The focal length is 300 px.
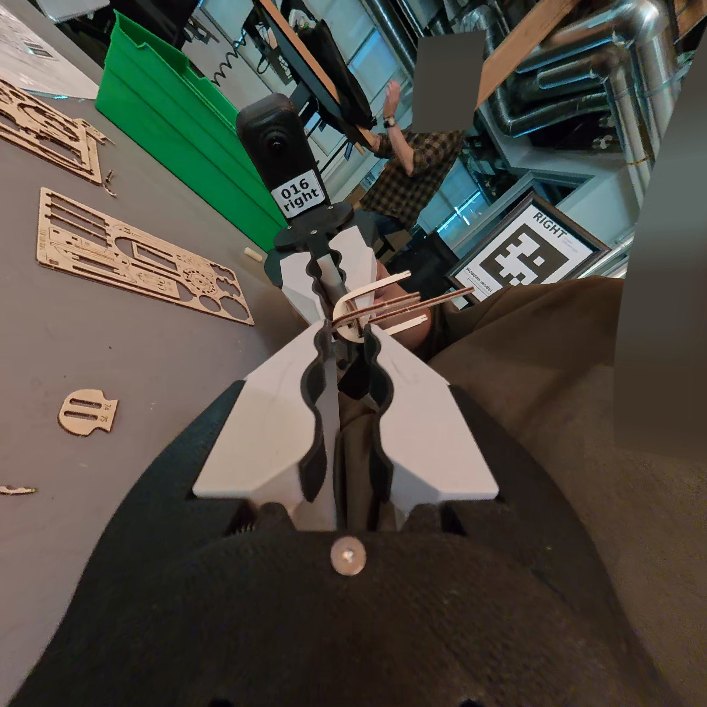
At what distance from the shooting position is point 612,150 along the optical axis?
2.628 m

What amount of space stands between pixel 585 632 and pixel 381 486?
0.635ft

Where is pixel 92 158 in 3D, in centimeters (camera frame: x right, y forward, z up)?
(-25.7, 29.2, 19.2)

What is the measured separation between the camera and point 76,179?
262 mm

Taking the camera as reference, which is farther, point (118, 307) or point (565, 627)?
point (118, 307)

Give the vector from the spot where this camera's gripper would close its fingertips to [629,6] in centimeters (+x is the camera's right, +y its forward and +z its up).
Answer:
(150.2, 146.4, 187.7)

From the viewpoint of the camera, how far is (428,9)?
144.99 inches

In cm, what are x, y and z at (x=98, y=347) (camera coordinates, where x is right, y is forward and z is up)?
(-15.7, 18.2, 0.4)

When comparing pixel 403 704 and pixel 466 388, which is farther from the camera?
pixel 466 388

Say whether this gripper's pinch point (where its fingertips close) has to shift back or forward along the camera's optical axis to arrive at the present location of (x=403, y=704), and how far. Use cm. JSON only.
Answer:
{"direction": "back", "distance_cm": 11.6}

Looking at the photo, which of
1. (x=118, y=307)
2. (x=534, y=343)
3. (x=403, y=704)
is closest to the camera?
(x=403, y=704)

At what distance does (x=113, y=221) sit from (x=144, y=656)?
1.067ft

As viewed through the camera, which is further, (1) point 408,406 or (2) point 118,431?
(2) point 118,431

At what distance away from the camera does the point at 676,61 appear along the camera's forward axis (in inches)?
67.04

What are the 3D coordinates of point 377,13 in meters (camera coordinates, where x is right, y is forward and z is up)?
(0.360, 4.492, 5.155)

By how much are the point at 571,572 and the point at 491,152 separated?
232.44 inches

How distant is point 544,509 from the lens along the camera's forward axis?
61 mm

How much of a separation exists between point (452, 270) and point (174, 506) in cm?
91.6

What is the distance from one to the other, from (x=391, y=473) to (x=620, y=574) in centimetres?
17.7

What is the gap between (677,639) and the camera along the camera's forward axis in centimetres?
13.3

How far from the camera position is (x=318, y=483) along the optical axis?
7.7 cm

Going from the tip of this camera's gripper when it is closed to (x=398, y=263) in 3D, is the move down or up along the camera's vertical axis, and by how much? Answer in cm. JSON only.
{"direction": "up", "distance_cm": 69.5}

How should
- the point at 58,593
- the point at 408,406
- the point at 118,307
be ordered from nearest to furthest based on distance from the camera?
the point at 408,406 → the point at 58,593 → the point at 118,307

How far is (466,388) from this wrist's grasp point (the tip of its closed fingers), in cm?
19.5

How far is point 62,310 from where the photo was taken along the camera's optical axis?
180 millimetres

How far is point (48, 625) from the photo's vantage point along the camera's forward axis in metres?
0.106

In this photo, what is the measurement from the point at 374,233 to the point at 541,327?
0.694 feet
